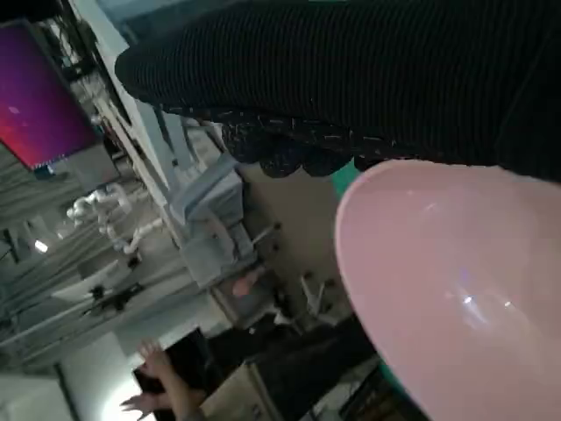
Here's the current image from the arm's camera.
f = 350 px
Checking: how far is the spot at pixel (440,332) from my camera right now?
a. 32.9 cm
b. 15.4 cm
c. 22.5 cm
c.
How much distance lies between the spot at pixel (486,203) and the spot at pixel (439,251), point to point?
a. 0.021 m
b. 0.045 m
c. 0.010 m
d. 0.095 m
b.
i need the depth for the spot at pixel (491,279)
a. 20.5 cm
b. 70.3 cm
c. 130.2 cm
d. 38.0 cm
a.
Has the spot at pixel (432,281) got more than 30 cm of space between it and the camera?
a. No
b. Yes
a.
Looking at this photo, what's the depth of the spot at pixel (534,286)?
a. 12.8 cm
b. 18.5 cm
b.
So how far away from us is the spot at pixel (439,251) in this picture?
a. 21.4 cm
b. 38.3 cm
a.
